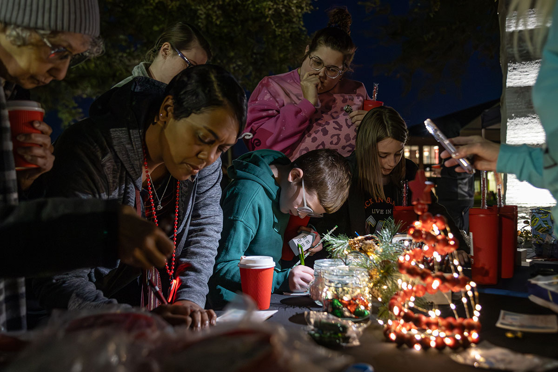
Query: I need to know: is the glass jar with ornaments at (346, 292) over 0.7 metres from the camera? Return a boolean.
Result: True
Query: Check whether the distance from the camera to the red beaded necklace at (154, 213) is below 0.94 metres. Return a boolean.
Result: False
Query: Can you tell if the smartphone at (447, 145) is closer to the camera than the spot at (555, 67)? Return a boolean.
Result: False
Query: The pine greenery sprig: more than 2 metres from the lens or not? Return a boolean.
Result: False
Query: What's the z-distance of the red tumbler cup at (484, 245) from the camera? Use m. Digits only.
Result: 1.58
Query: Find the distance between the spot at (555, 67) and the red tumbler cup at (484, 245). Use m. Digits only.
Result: 0.59
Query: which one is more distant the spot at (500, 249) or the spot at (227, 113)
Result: spot at (500, 249)
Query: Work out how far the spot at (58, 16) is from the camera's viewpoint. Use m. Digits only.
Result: 1.16
